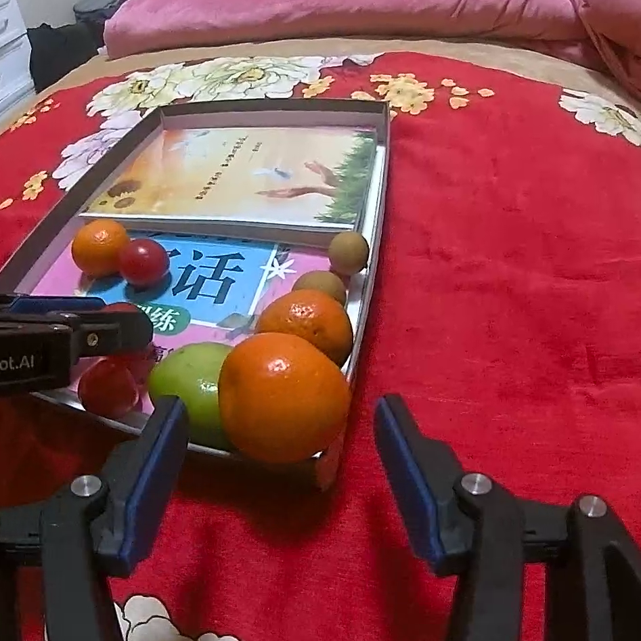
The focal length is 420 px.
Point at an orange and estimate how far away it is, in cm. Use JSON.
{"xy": [283, 395], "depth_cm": 11.4}
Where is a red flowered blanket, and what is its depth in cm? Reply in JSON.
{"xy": [572, 319], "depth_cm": 18.2}
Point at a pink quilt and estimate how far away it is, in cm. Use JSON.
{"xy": [238, 7], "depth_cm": 60.9}
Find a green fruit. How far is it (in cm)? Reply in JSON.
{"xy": [189, 371], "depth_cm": 15.4}
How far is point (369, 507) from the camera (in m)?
0.143
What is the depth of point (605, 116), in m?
0.299
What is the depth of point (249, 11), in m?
0.601
